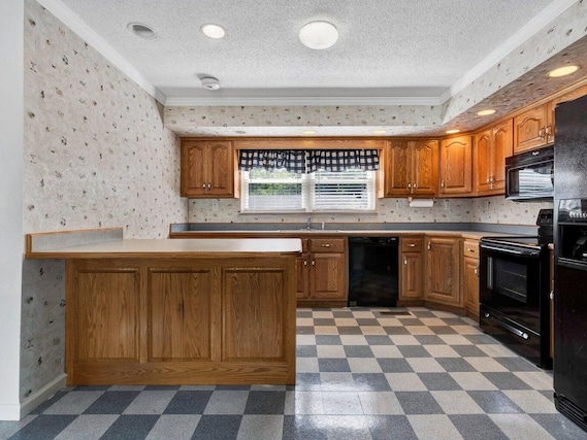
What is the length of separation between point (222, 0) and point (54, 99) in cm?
125

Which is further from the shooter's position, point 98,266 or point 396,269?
point 396,269

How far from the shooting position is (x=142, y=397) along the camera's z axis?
7.01 ft

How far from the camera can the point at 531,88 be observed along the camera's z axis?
2.74m

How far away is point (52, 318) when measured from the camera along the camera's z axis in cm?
218

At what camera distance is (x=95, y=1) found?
7.28 feet

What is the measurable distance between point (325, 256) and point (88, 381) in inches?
104

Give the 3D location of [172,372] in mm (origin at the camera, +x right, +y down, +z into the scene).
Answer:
(-802, 1018, 2258)

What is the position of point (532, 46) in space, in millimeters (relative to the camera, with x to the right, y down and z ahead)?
(1741, -1260, 2379)

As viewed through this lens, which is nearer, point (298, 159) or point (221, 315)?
point (221, 315)

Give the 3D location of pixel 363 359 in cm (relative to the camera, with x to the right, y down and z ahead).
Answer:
(56, 110, 264)

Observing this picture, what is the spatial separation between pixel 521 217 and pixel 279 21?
10.6 ft

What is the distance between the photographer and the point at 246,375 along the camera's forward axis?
2235mm

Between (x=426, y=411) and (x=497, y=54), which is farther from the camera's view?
(x=497, y=54)

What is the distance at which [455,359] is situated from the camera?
263 cm

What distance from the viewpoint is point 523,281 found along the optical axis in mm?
2644

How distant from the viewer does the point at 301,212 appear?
15.7 feet

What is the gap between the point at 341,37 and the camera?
102 inches

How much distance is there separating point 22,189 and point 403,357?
2.84 metres

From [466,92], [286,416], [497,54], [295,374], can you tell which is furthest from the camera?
[466,92]

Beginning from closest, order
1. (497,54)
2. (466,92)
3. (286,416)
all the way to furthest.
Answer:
(286,416)
(497,54)
(466,92)

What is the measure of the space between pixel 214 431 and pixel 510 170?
339 centimetres

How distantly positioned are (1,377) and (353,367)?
2180 mm
